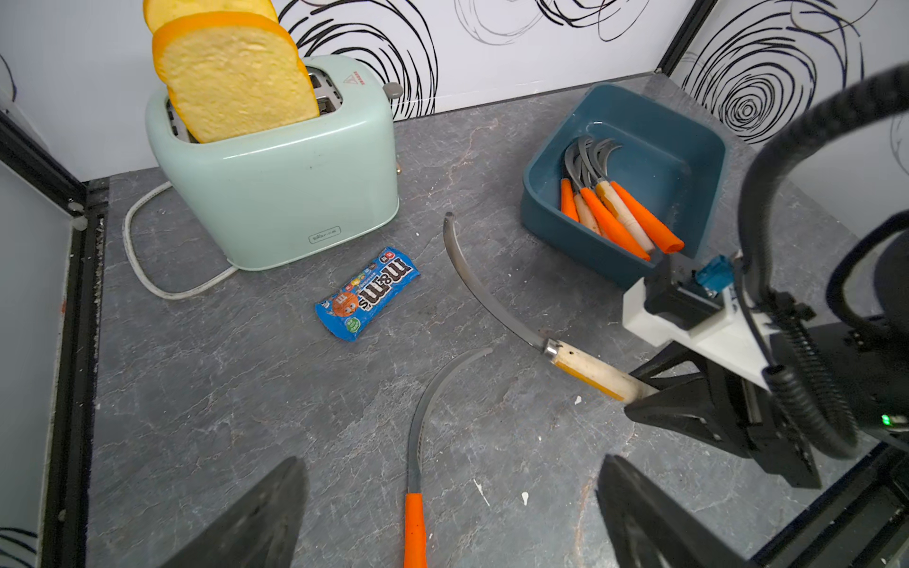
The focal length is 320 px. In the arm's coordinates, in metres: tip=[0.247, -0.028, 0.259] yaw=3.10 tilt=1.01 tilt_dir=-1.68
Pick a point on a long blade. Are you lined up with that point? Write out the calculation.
Long blade: at (427, 401)
Going straight down, the gripper lands at: (424, 482)
Error right in the image ~ 0.000 m
Error up in the image ~ 0.073 m
Image right, in the arm's axes = (cos(yaw), sin(yaw)) = (cos(3.10), sin(3.10)) = (-0.999, 0.042)
Image up, in the arm's axes = (-sin(yaw), cos(yaw)) = (-0.042, -0.999)
Move = error right * image right + error up * image up = 0.000 * (-0.999, 0.042) + 0.073 * (-0.042, -0.999) = (-0.003, -0.073) m
New position = tip + move = (0.247, -0.028) + (-0.003, -0.073) = (0.244, -0.101) m
Distance to move = sqrt((-0.003)**2 + (-0.073)**2) = 0.073 m
Lined up (within 0.02 m)? 0.073 >= 0.02, so no
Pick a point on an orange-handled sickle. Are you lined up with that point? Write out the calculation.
Orange-handled sickle: at (629, 245)
Going straight down, the gripper lands at: (424, 482)
Error right in the image ~ 0.263 m
Error up in the image ~ 0.256 m
Image right, in the arm's axes = (cos(yaw), sin(yaw)) = (cos(3.10), sin(3.10)) = (-0.999, 0.042)
Image up, in the arm's axes = (-sin(yaw), cos(yaw)) = (-0.042, -0.999)
Move = error right * image right + error up * image up = 0.263 * (-0.999, 0.042) + 0.256 * (-0.042, -0.999) = (-0.273, -0.245) m
New position = tip + move = (0.247, -0.028) + (-0.273, -0.245) = (-0.026, -0.273) m
Distance to move = sqrt((-0.273)**2 + (-0.245)**2) = 0.367 m
Lined up (within 0.02 m)? 0.367 >= 0.02, so no
